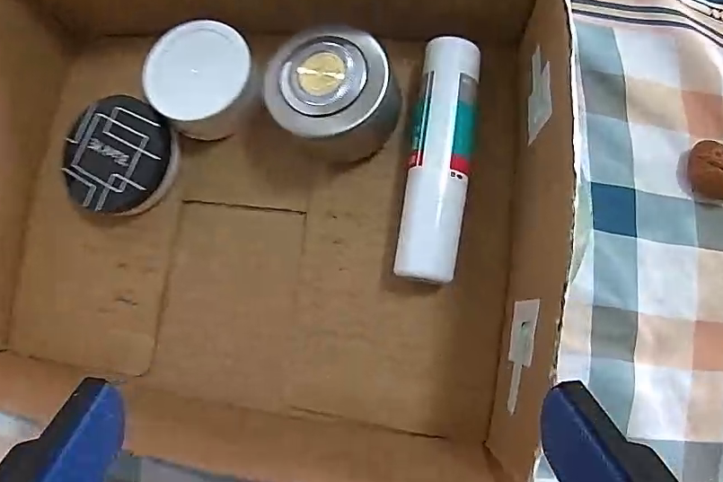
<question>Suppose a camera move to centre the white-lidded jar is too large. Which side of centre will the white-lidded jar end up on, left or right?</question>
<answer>Right.</answer>
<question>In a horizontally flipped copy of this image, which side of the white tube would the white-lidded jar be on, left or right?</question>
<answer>Right.</answer>
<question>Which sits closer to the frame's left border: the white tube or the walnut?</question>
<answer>The white tube.</answer>
